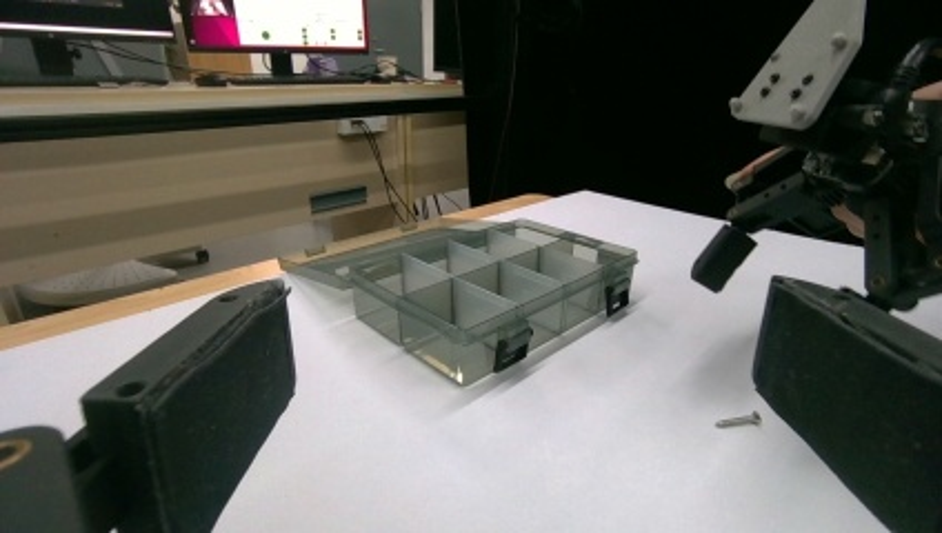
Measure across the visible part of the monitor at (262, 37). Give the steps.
Physical size ≈ 59.2 cm
Opposite edges: (185, 37), (367, 37)
Size in the image = 367 − 185 = 182 px
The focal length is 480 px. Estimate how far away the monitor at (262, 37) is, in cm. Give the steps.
Depth = focal length × physical size / size in the image = 480 × 59.2 / 182 = 156.1 cm
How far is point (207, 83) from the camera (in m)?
1.326
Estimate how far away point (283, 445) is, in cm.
24.8
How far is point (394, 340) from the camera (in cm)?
33.8
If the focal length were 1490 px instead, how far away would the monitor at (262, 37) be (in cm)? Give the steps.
Depth = focal length × physical size / size in the image = 1490 × 59.2 / 182 = 484.7 cm
